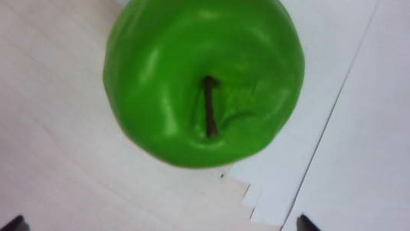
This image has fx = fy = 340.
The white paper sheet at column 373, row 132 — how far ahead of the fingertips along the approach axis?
around 0.119 m
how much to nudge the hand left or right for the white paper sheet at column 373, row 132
right 0.124 m
